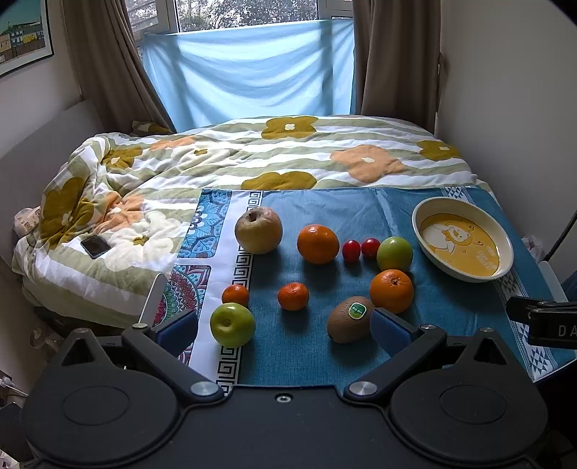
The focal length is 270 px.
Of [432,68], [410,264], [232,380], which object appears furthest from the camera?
[432,68]

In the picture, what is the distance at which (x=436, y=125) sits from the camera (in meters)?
1.363

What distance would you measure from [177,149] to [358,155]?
81.3 centimetres

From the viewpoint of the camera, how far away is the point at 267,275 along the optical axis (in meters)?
0.395

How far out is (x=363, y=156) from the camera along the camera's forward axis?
1.010 metres

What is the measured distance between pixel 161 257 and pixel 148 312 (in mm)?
413

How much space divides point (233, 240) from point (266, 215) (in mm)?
90

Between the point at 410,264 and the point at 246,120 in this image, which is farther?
the point at 246,120

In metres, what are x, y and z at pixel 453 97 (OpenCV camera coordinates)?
(0.946, -0.849, 1.097)

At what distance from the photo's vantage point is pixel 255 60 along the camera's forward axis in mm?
1338

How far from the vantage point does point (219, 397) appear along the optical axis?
0.060m

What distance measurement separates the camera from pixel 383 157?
1000 mm

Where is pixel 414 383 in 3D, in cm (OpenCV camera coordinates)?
(3.5, 3.6, 6.0)

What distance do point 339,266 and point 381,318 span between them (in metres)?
0.277

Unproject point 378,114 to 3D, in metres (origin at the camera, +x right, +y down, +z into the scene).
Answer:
(0.581, -0.841, 1.439)

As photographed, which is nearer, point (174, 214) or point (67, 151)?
point (174, 214)

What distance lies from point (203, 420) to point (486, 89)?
146.8 centimetres

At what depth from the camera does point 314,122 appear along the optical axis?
1245 millimetres

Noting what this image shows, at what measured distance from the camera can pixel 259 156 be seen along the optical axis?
42.58 inches

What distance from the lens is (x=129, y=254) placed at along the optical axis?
70.9 cm

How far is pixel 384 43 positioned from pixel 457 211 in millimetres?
1266

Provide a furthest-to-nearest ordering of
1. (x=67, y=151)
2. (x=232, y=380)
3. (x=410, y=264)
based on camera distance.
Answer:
1. (x=67, y=151)
2. (x=410, y=264)
3. (x=232, y=380)
